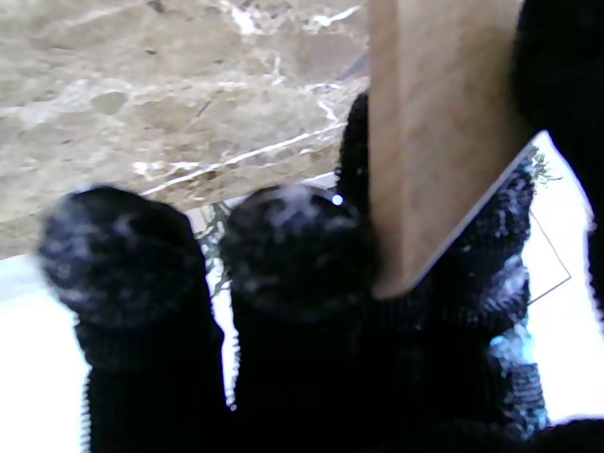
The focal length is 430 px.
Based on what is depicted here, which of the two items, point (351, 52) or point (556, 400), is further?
point (556, 400)

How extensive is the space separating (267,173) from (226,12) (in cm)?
17.7

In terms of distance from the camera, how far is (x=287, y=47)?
24.8cm

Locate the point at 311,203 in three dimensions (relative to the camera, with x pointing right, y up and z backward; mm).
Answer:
(2, 4, -73)

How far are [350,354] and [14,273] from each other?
338mm

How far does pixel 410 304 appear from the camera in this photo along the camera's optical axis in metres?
0.088

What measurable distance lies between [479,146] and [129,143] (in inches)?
9.69

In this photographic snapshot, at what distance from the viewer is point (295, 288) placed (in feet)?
0.245

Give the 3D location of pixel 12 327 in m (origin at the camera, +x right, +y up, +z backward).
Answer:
(-0.201, -0.071, -0.321)

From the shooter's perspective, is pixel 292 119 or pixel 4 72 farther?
pixel 292 119

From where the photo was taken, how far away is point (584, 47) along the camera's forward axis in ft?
0.181

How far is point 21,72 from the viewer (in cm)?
20.4

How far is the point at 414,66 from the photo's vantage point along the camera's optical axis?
7.2 cm

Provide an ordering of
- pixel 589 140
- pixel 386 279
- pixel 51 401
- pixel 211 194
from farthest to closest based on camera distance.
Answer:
pixel 211 194, pixel 51 401, pixel 386 279, pixel 589 140

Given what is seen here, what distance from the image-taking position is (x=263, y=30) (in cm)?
23.1

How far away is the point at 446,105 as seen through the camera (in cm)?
7.2

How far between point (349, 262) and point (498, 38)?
0.048 m

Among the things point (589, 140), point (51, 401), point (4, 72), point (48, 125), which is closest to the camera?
point (589, 140)

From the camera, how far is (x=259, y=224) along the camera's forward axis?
72mm

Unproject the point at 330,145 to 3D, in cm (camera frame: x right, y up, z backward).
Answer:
(2.6, 7.1, -37.2)

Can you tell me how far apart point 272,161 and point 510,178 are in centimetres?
29.2

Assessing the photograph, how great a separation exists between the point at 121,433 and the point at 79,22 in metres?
0.174

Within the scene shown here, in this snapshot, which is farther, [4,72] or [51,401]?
[51,401]
